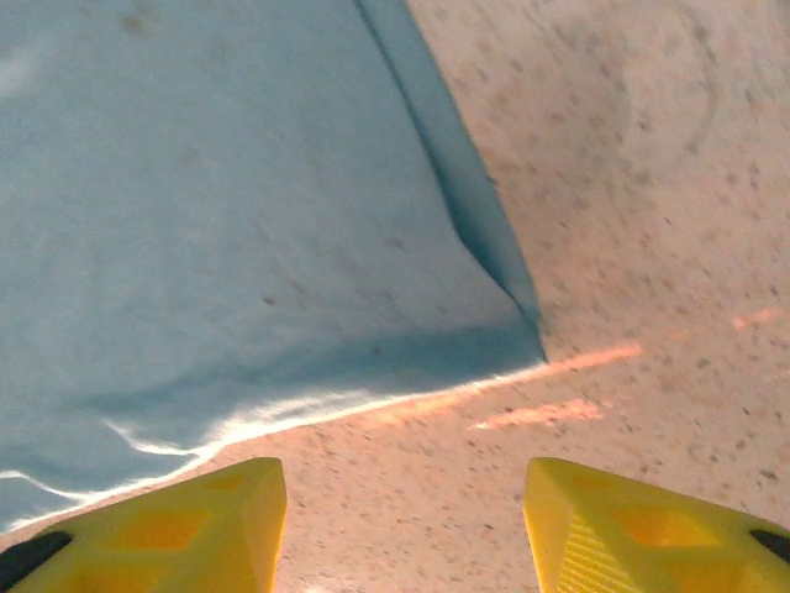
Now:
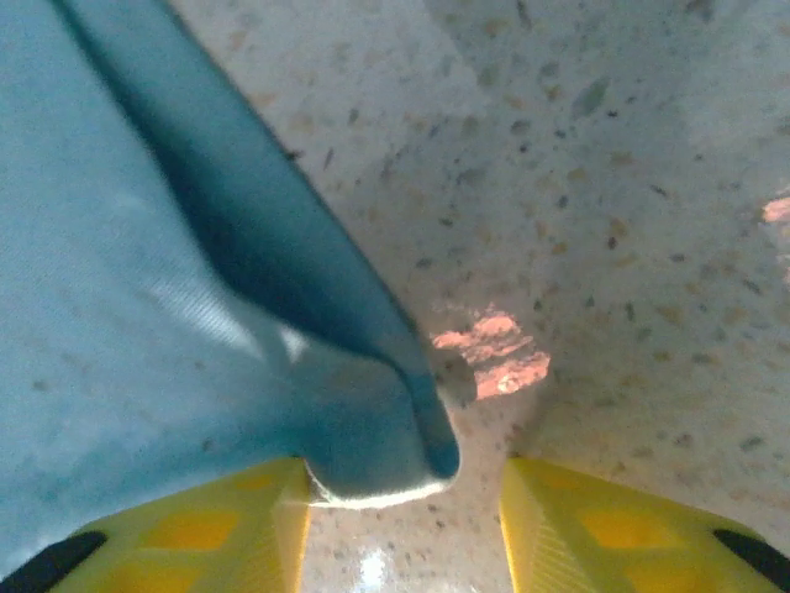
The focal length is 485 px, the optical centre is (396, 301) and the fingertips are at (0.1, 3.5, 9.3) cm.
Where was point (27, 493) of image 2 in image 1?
[228, 378]
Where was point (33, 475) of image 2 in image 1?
[233, 367]
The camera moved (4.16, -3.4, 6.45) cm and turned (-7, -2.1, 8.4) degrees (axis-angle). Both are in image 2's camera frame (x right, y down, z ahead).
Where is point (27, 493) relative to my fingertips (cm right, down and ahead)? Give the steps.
Same point in image 1: (228, 378)
Lens distortion: small
Corrected for the turn = (228, 378) rotated by (7, 2.1, -8.4) degrees = (258, 340)
Shift in x = 258 - 27 = 231 px
Pixels from centre = 258 - 396 = -138 px
Depth = (focal length * move right - pixels from centre * move ahead) / shift = (485 * 4.16 - (-138) * 6.45) / 231 = (2017.6 - (-890.1)) / 231 = 2907.7 / 231 = 12.6 cm
Right of the camera: about -9.7 cm
Down from the camera: about 5.1 cm
Offset = (right, down, depth) - fingertips = (-9.7, 5.1, 12.6) - (0.1, 3.5, 9.3) = (-9.8, 1.6, 3.3) cm
Between the fingers? no
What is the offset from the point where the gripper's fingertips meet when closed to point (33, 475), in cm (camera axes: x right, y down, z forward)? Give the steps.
Same point in image 1: (233, 367)
Lens distortion: small
Corrected for the turn = (233, 367) rotated by (7, 2.1, -8.4) degrees = (261, 328)
Shift in x = 261 - 33 = 228 px
Pixels from centre = 261 - 396 = -135 px
Depth = (focal length * move right - pixels from centre * move ahead) / shift = (485 * 4.16 - (-135) * 6.45) / 228 = (2017.6 - (-870.75)) / 228 = 2888.35 / 228 = 12.7 cm
Right of the camera = (x - centre x) * depth / focal length = (33 - 396) * 12.7 / 485 = -9.5 cm
Down from the camera = (y - centre y) * depth / focal length = (475 - 301) * 12.7 / 485 = 4.6 cm
Offset = (right, down, depth) - fingertips = (-9.5, 4.6, 12.7) - (0.1, 3.5, 9.3) = (-9.6, 1.1, 3.4) cm
Between the fingers? no
